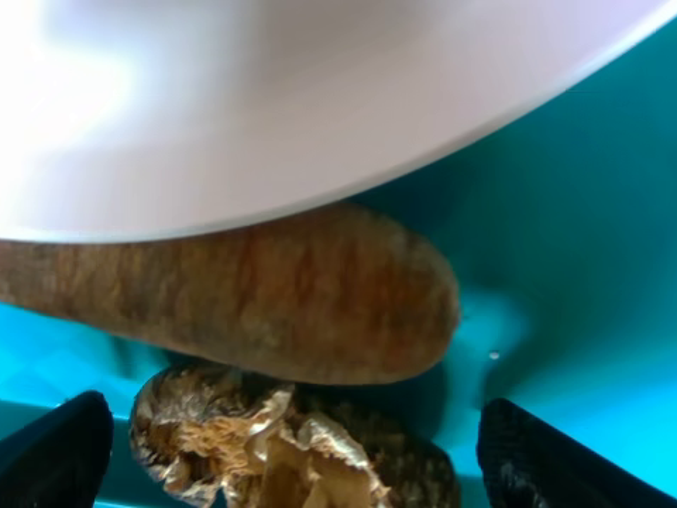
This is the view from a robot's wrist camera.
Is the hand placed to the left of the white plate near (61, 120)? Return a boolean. False
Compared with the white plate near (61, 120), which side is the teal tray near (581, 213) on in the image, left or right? right
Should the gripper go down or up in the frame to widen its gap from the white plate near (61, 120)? down
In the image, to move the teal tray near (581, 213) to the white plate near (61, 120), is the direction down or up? up
